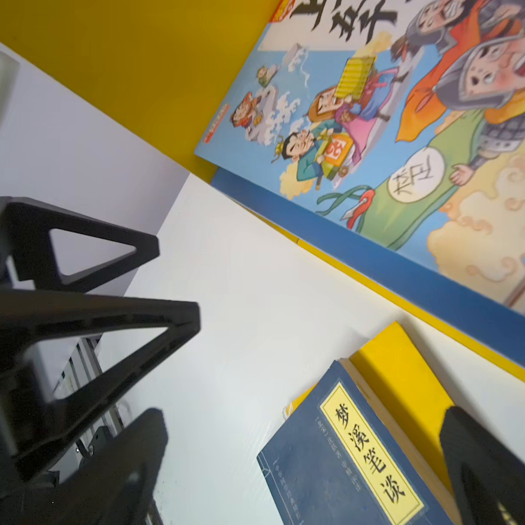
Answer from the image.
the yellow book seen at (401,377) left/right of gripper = right
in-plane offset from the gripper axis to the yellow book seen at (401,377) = 3.3 inches to the right; 4.2 inches down
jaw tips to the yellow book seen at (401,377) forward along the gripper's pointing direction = 4.6 inches
